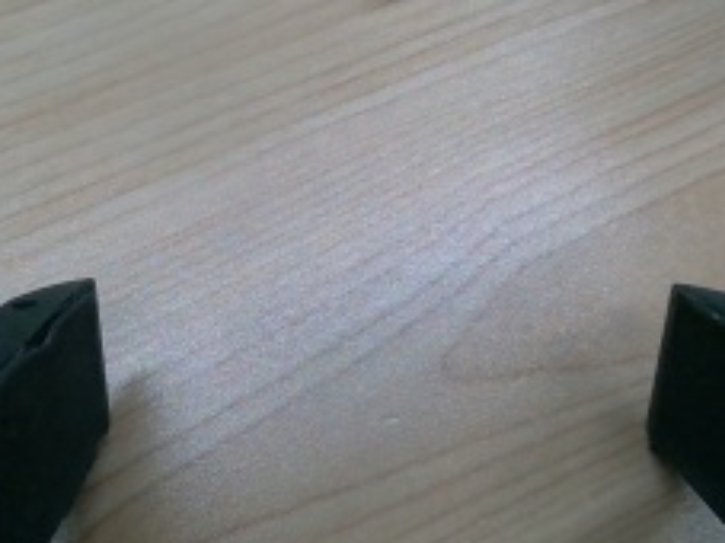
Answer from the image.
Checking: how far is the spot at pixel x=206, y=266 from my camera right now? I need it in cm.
11.2 cm
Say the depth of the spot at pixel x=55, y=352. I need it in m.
0.075 m
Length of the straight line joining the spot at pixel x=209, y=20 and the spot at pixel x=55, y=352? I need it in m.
0.089 m
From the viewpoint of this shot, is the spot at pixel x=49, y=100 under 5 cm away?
No
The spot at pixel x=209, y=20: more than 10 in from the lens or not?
No
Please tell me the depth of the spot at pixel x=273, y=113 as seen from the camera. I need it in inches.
5.1 in
